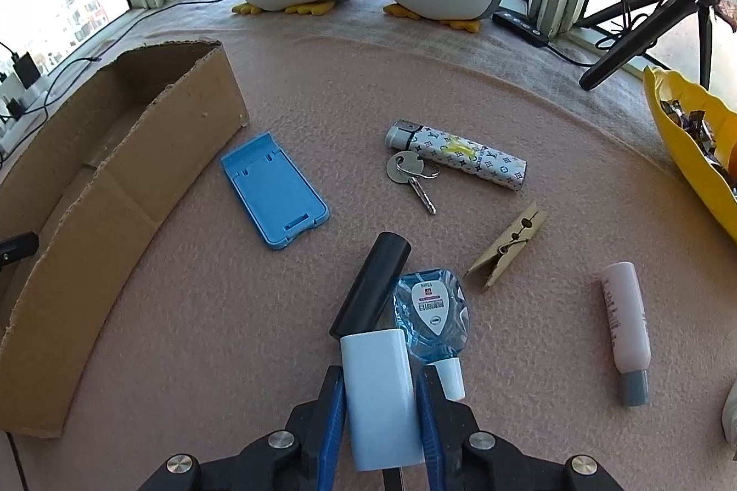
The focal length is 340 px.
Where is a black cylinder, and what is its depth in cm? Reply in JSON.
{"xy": [371, 289], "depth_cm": 14.0}
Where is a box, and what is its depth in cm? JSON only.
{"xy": [115, 158], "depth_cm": 11.4}
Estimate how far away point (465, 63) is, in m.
0.234
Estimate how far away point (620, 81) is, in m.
0.244
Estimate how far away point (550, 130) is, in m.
0.198
